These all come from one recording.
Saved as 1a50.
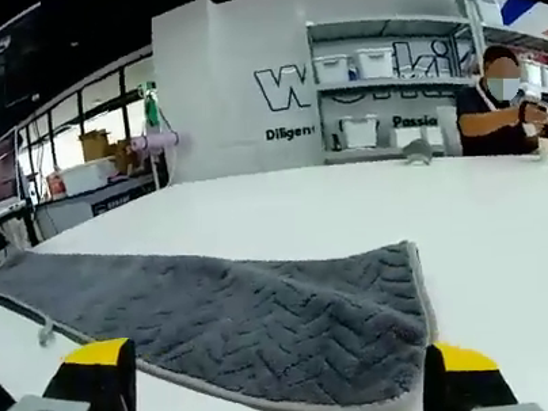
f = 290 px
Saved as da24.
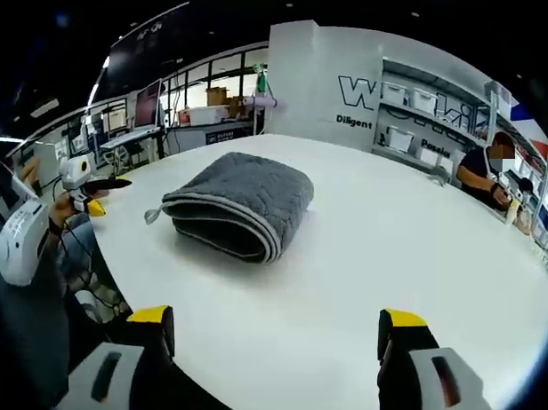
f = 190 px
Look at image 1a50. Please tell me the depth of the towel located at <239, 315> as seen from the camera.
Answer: 223 millimetres
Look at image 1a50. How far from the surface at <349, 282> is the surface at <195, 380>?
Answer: 154 millimetres
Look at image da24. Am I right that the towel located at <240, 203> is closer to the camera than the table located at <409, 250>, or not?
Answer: yes
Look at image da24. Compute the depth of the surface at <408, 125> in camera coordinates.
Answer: 1884 millimetres
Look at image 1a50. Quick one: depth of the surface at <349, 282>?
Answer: 244 millimetres
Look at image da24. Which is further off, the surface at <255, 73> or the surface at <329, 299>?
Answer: the surface at <255, 73>
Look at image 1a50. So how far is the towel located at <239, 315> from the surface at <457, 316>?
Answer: 185 millimetres
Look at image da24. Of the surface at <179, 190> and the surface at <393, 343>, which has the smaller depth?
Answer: the surface at <393, 343>
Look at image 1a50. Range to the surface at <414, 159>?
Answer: 949 millimetres
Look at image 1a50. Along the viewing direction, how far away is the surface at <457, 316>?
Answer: 191 millimetres
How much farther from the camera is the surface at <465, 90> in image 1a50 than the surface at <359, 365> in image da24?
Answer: 1011 millimetres
